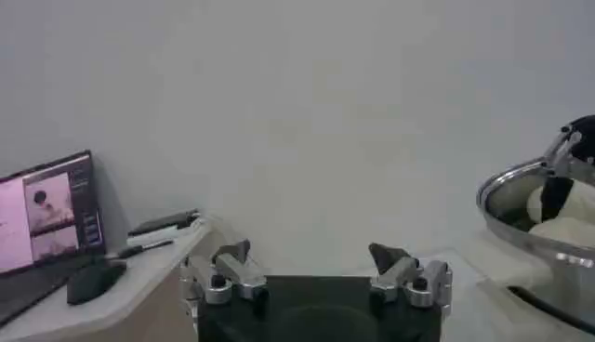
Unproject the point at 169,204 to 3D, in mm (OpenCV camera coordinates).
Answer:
(-311, 83, 755)

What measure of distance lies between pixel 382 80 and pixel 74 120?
0.732m

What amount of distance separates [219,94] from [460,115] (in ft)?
1.687

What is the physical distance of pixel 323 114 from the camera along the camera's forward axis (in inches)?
26.19

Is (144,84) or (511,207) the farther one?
(144,84)

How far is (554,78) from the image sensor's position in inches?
22.53

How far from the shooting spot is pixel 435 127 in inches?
25.03

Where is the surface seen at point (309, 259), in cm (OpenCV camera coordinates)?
(3.3, 21.2, 73.4)

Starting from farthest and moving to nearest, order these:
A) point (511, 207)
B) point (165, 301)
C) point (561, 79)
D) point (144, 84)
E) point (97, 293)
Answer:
point (165, 301)
point (144, 84)
point (561, 79)
point (97, 293)
point (511, 207)

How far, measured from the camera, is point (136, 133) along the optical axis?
731 mm

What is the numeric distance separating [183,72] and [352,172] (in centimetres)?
44.0

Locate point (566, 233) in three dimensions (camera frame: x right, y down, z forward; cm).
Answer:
(26.0, 6.0, 29.2)

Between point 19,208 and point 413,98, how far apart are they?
0.979 metres

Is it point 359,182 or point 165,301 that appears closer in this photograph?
point 359,182

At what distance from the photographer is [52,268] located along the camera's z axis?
0.708 meters

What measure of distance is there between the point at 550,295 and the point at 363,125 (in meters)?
0.451

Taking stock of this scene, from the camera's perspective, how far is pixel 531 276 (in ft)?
0.848

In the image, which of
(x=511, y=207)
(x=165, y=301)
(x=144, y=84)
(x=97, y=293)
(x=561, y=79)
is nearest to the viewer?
(x=511, y=207)

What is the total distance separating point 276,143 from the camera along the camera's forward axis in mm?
692

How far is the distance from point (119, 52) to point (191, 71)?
177 millimetres

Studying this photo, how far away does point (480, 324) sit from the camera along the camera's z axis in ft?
1.499

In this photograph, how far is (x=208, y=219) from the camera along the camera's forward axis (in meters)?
0.728
